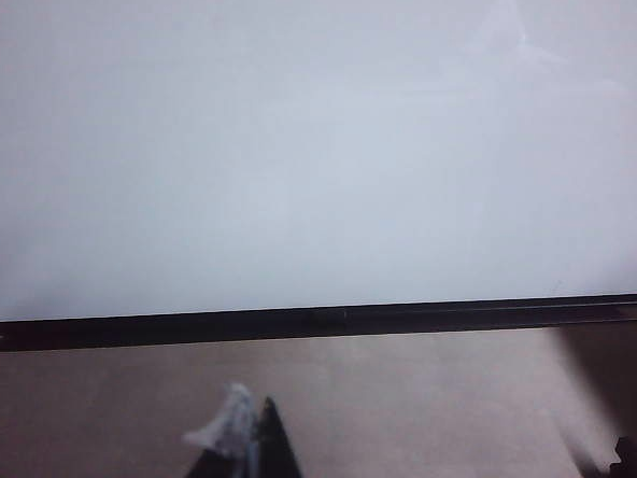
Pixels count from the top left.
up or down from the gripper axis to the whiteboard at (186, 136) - down
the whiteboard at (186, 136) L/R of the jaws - left
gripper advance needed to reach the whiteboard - 13 inches
